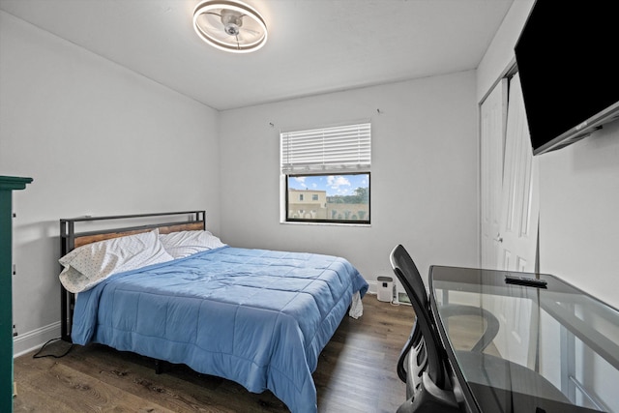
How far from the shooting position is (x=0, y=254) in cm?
85

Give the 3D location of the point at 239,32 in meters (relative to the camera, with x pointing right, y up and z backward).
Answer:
(-0.58, 1.43, -2.11)

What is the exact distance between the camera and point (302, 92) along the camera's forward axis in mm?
3543

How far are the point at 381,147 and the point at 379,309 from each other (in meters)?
1.99

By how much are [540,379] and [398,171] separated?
106 inches

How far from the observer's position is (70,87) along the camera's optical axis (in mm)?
2412

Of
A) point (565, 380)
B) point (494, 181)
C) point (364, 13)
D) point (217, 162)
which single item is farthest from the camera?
point (217, 162)

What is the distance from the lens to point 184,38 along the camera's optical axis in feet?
7.66

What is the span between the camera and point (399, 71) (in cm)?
297

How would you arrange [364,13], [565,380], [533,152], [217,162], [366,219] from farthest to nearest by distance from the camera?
[217,162] → [366,219] → [364,13] → [533,152] → [565,380]

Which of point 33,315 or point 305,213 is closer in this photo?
point 33,315

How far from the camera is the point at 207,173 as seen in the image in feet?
13.2

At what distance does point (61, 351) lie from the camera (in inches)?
83.2

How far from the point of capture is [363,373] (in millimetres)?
1827

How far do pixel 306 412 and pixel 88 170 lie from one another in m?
2.86

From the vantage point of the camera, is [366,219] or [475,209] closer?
[475,209]

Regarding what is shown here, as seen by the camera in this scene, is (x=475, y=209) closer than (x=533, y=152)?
No

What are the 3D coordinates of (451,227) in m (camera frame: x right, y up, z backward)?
(1.69, -0.25, -3.06)

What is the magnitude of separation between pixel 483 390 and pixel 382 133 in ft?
10.1

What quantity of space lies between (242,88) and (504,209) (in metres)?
3.24

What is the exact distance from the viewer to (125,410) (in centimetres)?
150

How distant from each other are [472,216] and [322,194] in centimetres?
192

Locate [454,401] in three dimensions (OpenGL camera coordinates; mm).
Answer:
(410, -553, -728)
